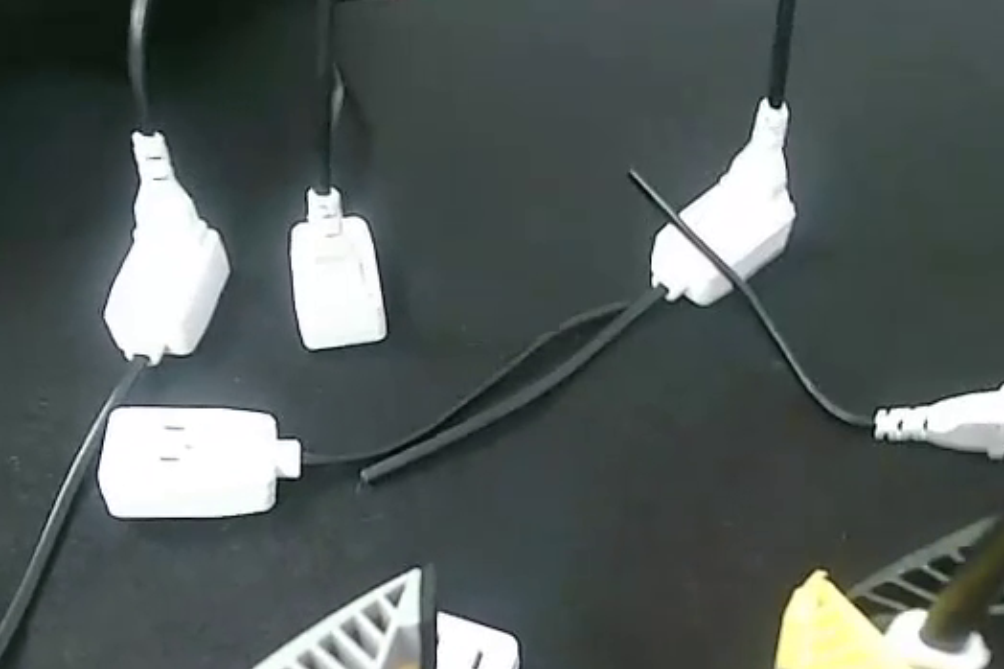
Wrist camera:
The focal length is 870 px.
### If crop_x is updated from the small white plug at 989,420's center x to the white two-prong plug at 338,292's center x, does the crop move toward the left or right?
left

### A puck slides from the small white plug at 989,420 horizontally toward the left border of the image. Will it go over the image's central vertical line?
yes

